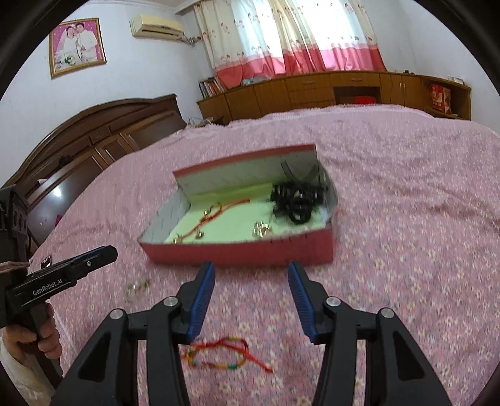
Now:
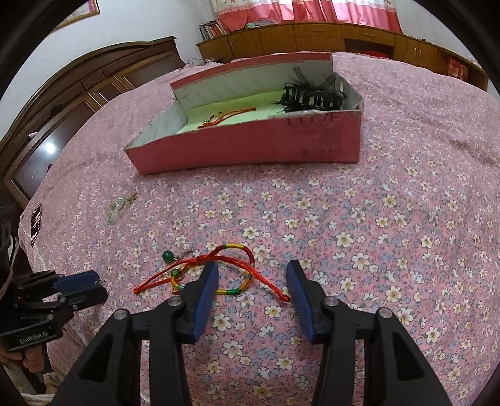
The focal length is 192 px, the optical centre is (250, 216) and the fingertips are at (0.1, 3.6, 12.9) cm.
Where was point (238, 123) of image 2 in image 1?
[233, 243]
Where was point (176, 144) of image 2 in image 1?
[182, 250]
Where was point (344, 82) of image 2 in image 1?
[326, 174]
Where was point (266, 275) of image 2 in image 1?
[254, 356]
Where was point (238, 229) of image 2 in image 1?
[235, 324]
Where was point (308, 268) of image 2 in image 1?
[286, 350]
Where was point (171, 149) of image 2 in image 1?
[178, 251]
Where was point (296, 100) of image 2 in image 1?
[283, 197]
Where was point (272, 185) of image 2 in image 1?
[261, 287]
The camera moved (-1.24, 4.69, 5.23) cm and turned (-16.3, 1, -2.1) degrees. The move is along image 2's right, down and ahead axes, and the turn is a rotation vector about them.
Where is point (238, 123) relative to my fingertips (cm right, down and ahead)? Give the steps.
Same point in image 1: (233, 243)
Lens distortion: too large to triangulate
Estimated depth ≈ 14.6 cm
Right of the camera ≈ -1.0 cm
Down from the camera ≈ -7.7 cm
Offset = (right, down, depth) − fingertips = (-1.0, -7.7, 14.6) − (0.1, 3.6, 12.9) = (-1.1, -11.3, 1.7) cm
Between the fingers? no
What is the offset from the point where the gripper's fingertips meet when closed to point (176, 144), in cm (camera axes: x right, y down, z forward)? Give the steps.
Same point in image 1: (182, 250)
Lens distortion: too large to triangulate
Estimated depth ≈ 17.7 cm
Right of the camera ≈ -7.7 cm
Down from the camera ≈ -7.5 cm
Offset = (right, down, depth) − fingertips = (-7.7, -7.5, 17.7) − (0.1, 3.6, 12.9) = (-7.8, -11.1, 4.8) cm
Between the fingers? no
